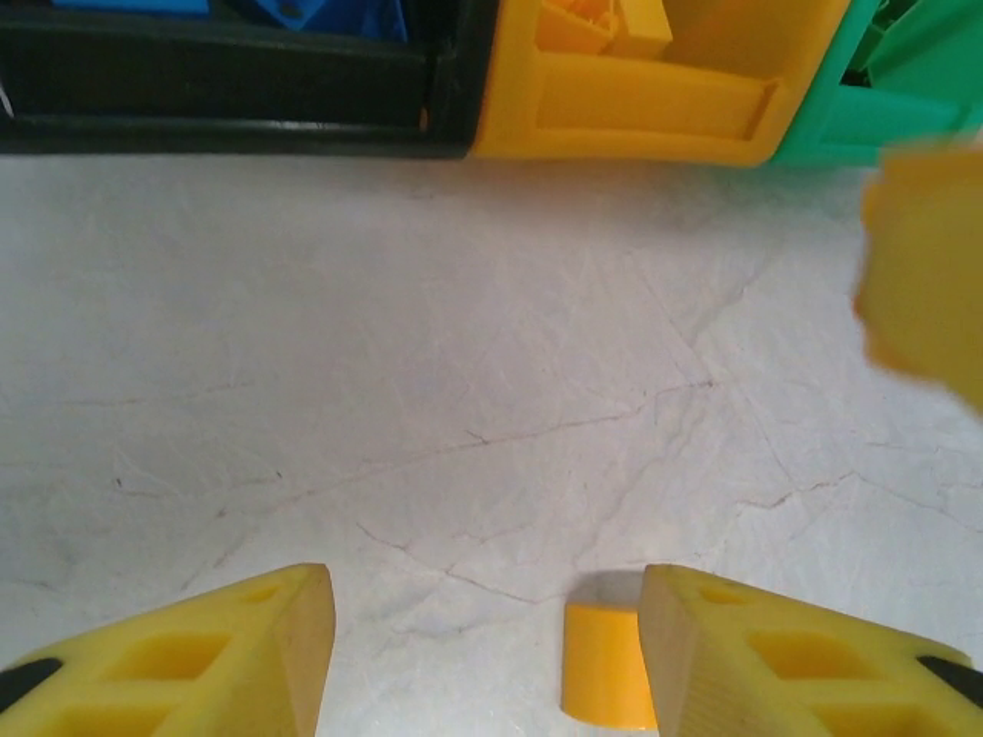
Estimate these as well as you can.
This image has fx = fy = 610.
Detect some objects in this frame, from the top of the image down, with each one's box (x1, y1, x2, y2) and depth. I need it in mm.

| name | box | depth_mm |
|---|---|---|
| orange plastic bin | [473, 0, 849, 166] | 191 |
| green plastic bin | [773, 0, 983, 166] | 279 |
| black plastic bin | [0, 0, 498, 157] | 119 |
| yellow blurry object | [608, 0, 671, 60] | 196 |
| yellow blurry object | [856, 147, 983, 411] | 71 |
| yellow blurry object | [561, 603, 656, 729] | 173 |

